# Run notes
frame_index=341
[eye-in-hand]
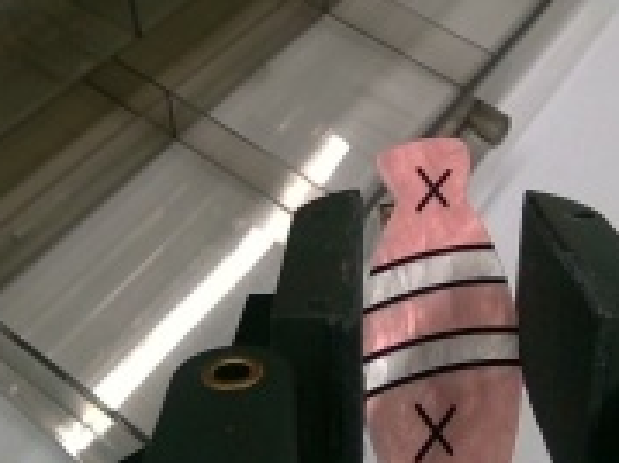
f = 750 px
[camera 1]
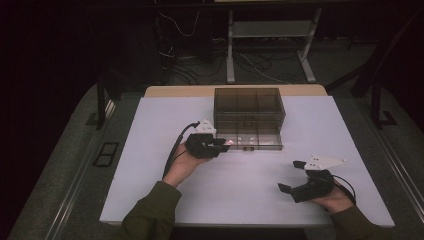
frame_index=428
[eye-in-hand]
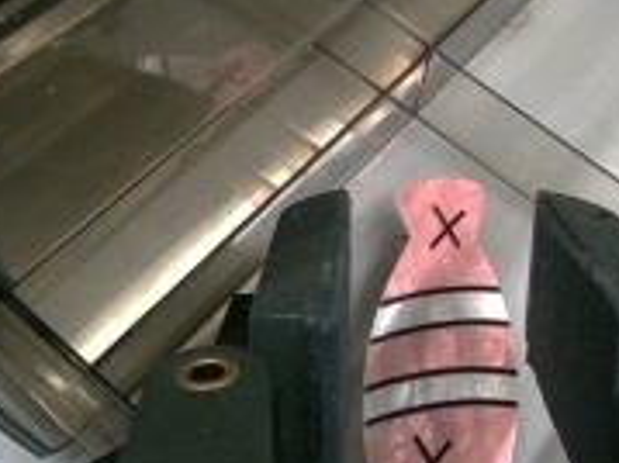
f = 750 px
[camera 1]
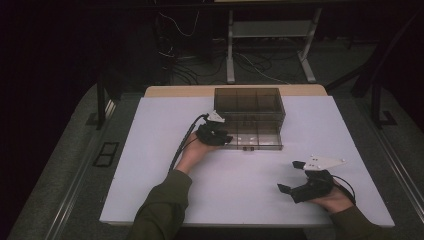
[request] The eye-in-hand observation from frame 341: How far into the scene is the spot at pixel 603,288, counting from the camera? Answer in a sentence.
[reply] Its depth is about 2.9 inches.
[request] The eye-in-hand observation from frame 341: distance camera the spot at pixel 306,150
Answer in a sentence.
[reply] That's 8.5 inches.
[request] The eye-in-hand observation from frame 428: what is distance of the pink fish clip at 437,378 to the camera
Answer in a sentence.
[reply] I'd say 3.7 inches.
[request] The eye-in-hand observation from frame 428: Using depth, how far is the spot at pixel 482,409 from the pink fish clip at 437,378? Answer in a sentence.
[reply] My estimate is 0.3 inches.
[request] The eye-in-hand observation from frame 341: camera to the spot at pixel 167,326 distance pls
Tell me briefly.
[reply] 7.3 inches from the camera.
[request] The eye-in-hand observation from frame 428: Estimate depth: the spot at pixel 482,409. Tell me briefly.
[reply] 3.7 inches, roughly.
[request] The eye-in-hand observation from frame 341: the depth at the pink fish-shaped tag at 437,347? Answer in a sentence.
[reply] The camera is 3.6 inches from the pink fish-shaped tag at 437,347.
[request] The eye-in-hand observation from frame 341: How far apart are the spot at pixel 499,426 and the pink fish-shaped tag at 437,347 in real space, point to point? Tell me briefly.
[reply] Approximately 0.5 inches.
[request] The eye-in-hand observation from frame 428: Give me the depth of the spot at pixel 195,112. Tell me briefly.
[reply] About 3.5 inches from the camera.
